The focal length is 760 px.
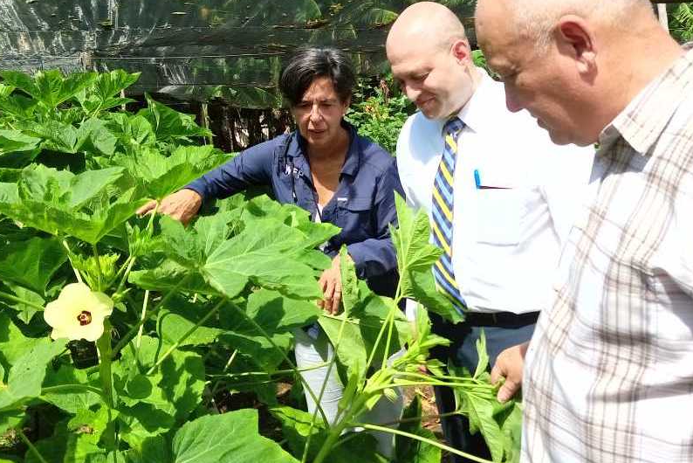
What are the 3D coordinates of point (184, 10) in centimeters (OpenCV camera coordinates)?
(-120, -164, 567)

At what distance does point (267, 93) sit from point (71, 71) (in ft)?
6.62

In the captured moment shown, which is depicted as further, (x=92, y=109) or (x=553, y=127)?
(x=92, y=109)

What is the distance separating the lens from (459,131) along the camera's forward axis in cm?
241

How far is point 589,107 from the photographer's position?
47.8 inches

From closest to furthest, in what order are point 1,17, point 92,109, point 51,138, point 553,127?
point 553,127 → point 51,138 → point 92,109 → point 1,17

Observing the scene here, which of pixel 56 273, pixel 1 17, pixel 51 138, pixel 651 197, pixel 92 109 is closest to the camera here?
pixel 651 197

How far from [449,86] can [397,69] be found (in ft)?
0.57

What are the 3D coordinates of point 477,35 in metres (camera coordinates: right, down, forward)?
(0.23, -0.35, 1.33)

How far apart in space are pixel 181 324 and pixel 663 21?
19.2ft

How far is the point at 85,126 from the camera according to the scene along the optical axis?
227 centimetres

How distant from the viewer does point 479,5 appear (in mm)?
1310

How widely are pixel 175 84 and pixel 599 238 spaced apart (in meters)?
6.89

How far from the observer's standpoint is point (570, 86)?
3.96 feet

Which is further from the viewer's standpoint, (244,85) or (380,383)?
(244,85)

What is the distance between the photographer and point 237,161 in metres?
2.80

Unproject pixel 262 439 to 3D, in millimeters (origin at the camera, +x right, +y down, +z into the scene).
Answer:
(-142, 353, 1315)

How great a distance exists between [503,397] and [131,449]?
763mm

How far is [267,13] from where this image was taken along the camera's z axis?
577cm

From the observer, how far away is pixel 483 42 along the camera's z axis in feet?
4.25

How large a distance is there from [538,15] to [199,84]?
6782 mm

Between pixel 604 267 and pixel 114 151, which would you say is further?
pixel 114 151

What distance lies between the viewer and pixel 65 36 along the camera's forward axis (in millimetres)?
6062
